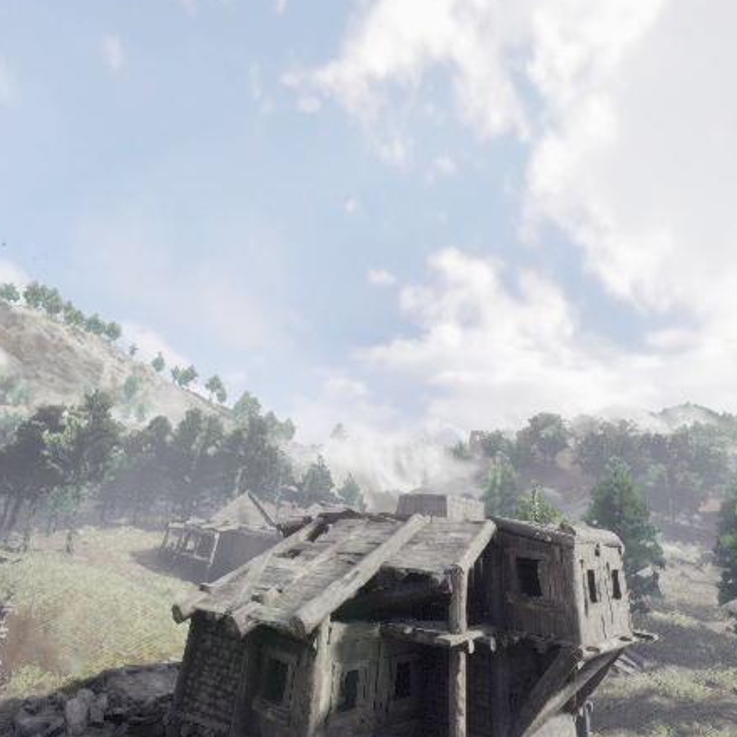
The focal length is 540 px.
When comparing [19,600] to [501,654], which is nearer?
[501,654]

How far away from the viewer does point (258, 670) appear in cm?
1392

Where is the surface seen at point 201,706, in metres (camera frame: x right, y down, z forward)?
(-4.63, 9.40, 14.49)

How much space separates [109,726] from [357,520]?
39.3 feet

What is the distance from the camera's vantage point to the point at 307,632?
41.4ft

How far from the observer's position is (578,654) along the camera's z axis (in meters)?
13.6

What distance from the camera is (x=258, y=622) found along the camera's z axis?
13509 millimetres

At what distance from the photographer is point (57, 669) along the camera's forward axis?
2369cm

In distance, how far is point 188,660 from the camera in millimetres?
15291

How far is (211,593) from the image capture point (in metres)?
15.9

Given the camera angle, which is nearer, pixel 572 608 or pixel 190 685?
pixel 572 608

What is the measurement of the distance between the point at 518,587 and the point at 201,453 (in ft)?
192

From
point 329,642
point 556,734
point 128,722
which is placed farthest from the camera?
point 128,722

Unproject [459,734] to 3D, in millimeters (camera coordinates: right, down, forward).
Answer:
(2167, 8856, 12726)

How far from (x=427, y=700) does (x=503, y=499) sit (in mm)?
41333

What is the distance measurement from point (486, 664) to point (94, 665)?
19.7 metres

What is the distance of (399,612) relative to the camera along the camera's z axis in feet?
55.8

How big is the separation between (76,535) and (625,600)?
5539 cm

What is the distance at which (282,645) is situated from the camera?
541 inches

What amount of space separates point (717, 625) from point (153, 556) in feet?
155

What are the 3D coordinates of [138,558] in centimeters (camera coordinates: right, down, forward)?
(-2126, 1776, 4842)

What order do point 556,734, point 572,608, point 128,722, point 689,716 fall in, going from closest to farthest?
point 572,608 → point 556,734 → point 128,722 → point 689,716

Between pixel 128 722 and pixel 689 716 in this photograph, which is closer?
pixel 128 722
